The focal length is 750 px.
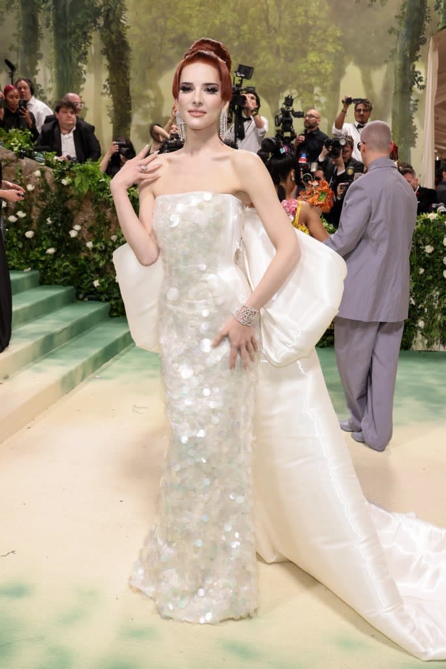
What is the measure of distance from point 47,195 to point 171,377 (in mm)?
5689

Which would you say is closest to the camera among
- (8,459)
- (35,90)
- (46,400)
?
(8,459)

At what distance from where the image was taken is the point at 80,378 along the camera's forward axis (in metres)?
6.11

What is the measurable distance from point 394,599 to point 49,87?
50.2 feet

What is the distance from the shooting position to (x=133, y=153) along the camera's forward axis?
8742 mm

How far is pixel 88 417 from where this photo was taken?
207 inches

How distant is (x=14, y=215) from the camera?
805 cm

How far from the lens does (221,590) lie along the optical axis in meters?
2.83

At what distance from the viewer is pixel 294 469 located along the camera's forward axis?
9.55 ft

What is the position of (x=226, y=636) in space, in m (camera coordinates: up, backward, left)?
(-1.10, -2.74, -0.01)

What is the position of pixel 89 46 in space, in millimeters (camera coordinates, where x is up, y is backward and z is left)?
(6108, -15898, 2842)

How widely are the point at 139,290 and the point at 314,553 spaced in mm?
1257

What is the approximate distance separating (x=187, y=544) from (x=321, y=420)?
70cm

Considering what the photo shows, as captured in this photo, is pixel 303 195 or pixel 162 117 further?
pixel 162 117

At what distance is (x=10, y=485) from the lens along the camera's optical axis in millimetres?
4086

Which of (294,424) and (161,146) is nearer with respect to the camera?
(294,424)

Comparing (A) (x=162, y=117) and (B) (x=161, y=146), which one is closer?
(B) (x=161, y=146)

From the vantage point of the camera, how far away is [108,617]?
9.43 feet

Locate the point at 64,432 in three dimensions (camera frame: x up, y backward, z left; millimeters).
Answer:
(-650, -4949, 1045)

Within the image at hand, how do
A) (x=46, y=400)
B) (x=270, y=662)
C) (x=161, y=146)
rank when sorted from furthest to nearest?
(x=161, y=146) > (x=46, y=400) > (x=270, y=662)

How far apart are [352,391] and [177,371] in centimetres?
231

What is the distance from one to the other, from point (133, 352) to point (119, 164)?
2.69 metres

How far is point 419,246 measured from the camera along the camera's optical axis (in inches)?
282
